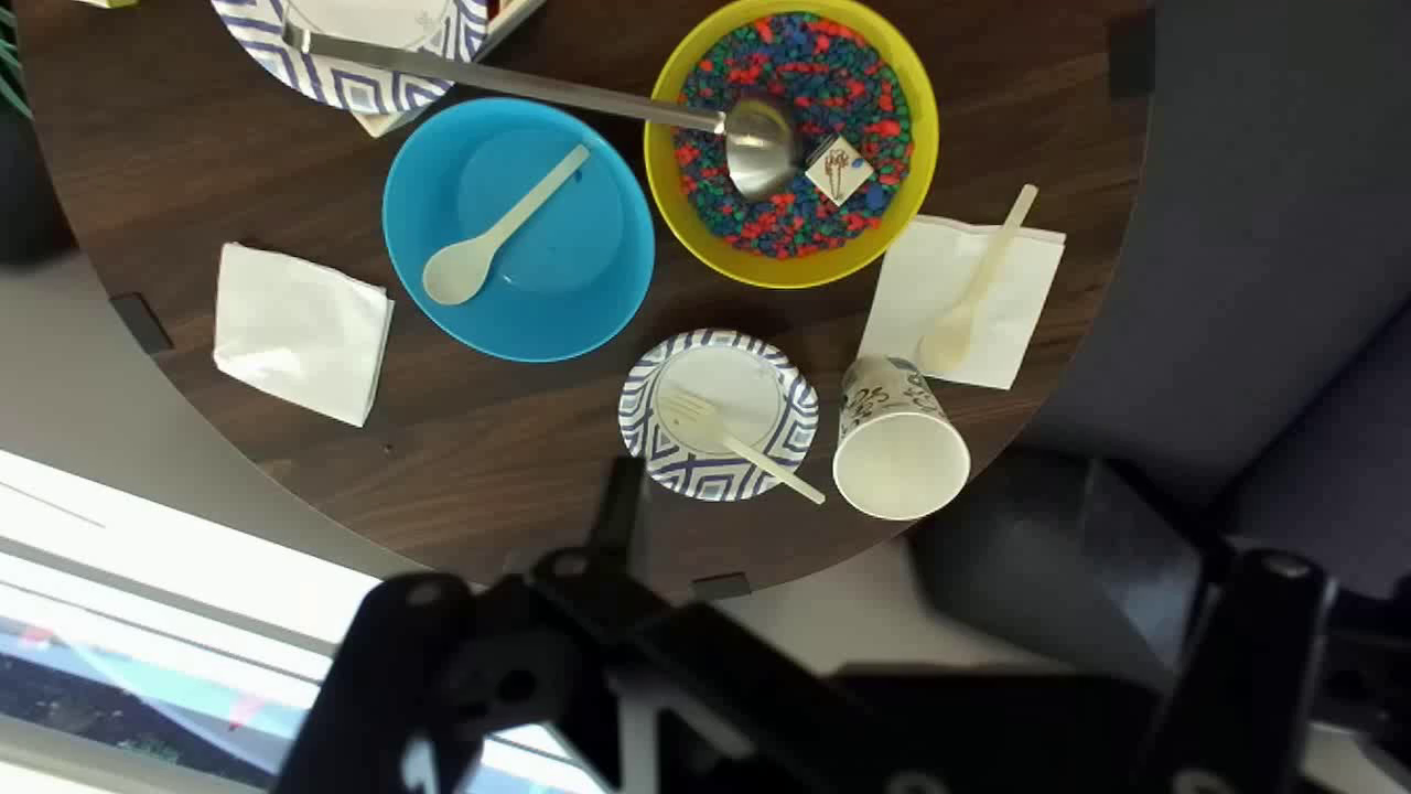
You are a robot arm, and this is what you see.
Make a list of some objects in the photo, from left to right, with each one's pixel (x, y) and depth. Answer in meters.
1. white napkin: [301, 332], 0.630 m
2. blue bowl: [574, 276], 0.593 m
3. yellow bowl: [681, 217], 0.521 m
4. white fork: [682, 409], 0.645 m
5. metal ladle: [762, 141], 0.488 m
6. patterned paper plate: [764, 399], 0.637 m
7. paper cup: [897, 457], 0.541 m
8. white napkin: [930, 266], 0.581 m

